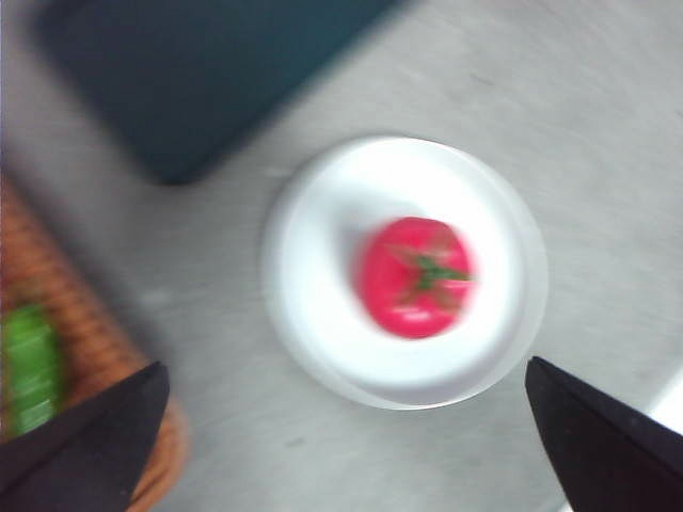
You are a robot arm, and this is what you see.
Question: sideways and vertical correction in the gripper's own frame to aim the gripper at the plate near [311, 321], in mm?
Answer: You'd move 28 millimeters left and 89 millimeters down.

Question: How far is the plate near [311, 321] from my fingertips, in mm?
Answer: It measures 215 millimeters.

